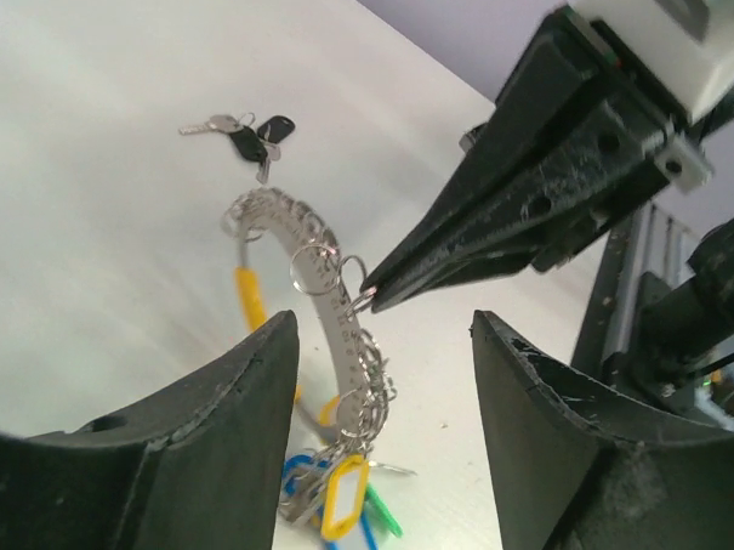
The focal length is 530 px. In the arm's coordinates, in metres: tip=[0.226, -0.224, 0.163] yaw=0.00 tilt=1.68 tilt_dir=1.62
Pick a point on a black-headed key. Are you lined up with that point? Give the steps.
Black-headed key: at (254, 141)
Going straight down, the gripper lands at: (249, 514)
Offset right in the image ≈ -0.053 m
Offset up in the image ≈ 0.280 m
Image right, in the arm's axes = (cos(yaw), sin(yaw)) = (cos(0.00), sin(0.00)) = (1.000, 0.000)
Image up, in the arm's axes = (-sin(yaw), cos(yaw)) = (0.000, 1.000)
Move = offset right × image right + offset up × image up = -0.053 × (1.000, 0.000) + 0.280 × (0.000, 1.000) = (-0.053, 0.280) m
New position = tip + move = (0.226, -0.224) + (-0.053, 0.280) = (0.173, 0.056) m
Length of the move = √((-0.053)² + 0.280²) = 0.285 m
Lined up (within 0.02 m)? 0.285 ≥ 0.02, so no
